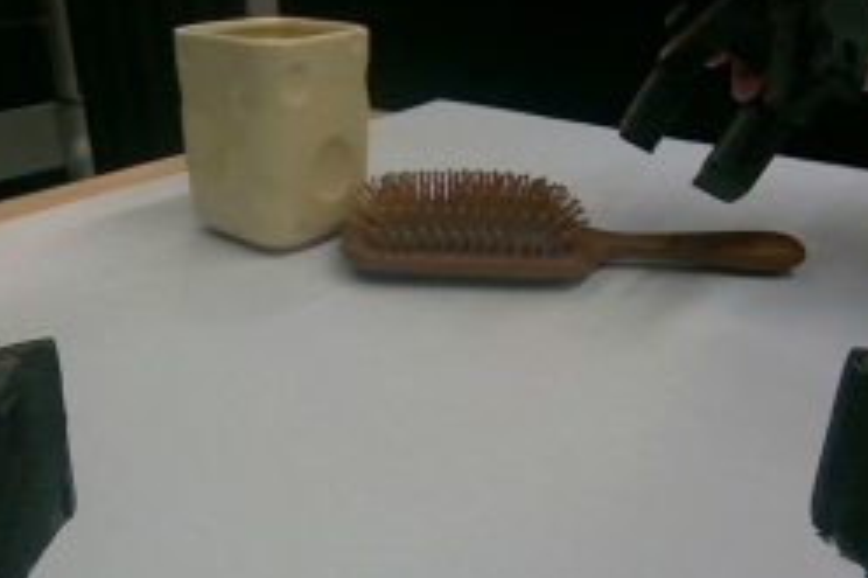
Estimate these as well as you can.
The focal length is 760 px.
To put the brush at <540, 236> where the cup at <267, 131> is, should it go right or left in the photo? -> left
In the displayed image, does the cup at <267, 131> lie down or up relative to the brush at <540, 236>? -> up
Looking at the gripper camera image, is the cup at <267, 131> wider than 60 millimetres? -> yes
